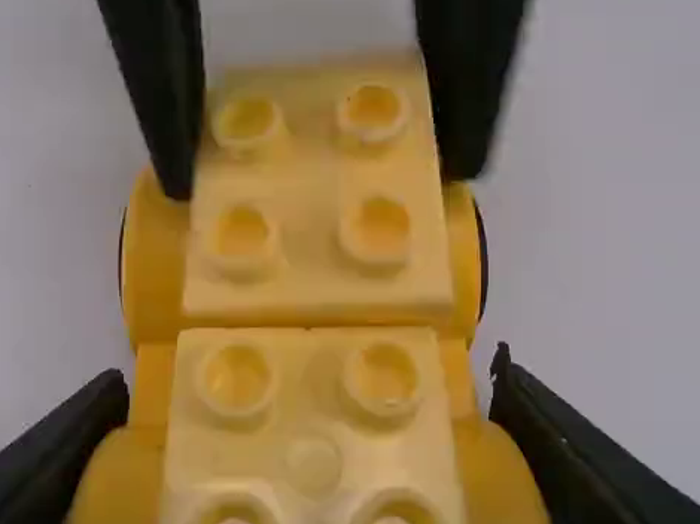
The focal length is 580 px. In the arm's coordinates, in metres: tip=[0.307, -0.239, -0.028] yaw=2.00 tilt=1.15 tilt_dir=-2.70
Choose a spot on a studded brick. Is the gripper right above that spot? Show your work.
Studded brick: pixel (319, 185)
Going straight down, the gripper lands at: (312, 399)
Gap right in the image ≈ 0.002 m
Gap up in the image ≈ 0.014 m
Image right, in the arm's axes = (cos(yaw), sin(yaw)) = (cos(2.00), sin(2.00)) = (-0.416, 0.909)
Image up, in the arm's axes = (-sin(yaw), cos(yaw)) = (-0.909, -0.416)
Move = gap right × image right + gap up × image up = 0.002 × (-0.416, 0.909) + 0.014 × (-0.909, -0.416) = (-0.014, -0.004) m
New position = tip + move = (0.307, -0.239) + (-0.014, -0.004) = (0.293, -0.243) m
Length of the move = √((-0.014)² + (-0.004)²) = 0.015 m
Lined up (within 0.02 m)? 0.015 < 0.02, so yes
